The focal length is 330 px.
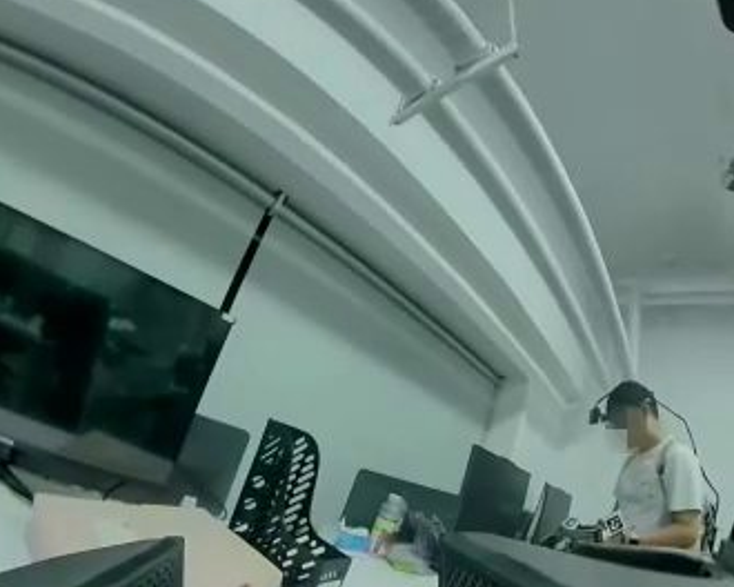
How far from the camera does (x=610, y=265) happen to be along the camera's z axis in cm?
278.6

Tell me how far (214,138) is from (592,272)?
151.9 centimetres

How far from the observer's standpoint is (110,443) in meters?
0.43

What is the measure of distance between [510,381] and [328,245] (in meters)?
1.52

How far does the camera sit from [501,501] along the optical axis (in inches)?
39.42

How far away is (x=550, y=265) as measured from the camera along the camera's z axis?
140.7 cm

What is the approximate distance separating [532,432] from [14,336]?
8.249ft

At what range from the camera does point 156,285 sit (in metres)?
0.52

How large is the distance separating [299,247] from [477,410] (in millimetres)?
1438

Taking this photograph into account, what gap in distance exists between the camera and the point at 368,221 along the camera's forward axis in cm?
120.7

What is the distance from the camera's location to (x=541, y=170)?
3.455ft

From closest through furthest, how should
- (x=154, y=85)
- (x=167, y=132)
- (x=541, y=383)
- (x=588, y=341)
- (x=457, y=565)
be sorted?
(x=457, y=565), (x=154, y=85), (x=167, y=132), (x=588, y=341), (x=541, y=383)

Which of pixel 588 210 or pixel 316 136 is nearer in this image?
pixel 316 136

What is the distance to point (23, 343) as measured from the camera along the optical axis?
364mm

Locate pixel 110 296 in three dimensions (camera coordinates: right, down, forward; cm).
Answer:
(-42.3, -1.3, 46.9)

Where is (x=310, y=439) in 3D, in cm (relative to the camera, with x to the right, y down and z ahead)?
(-11.5, 30.2, 64.3)

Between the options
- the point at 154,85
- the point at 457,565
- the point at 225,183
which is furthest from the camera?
the point at 225,183

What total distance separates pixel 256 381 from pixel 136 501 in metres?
0.56

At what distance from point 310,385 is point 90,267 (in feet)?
2.85

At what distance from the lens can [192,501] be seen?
59.9cm

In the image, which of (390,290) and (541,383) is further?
(541,383)

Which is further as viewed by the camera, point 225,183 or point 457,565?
point 225,183

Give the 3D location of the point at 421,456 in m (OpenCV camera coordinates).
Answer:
(0.291, 0.802, 1.539)
